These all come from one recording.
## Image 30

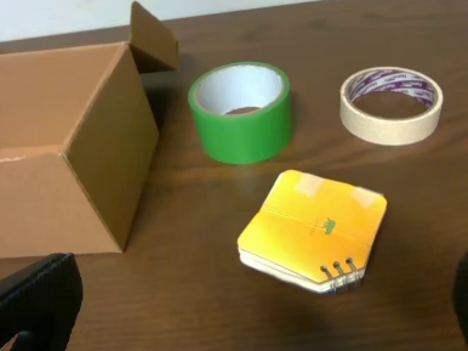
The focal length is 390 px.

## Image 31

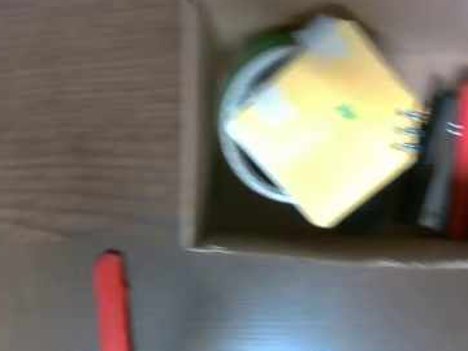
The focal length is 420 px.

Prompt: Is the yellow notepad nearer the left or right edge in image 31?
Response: right

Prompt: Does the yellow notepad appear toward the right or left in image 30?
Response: right

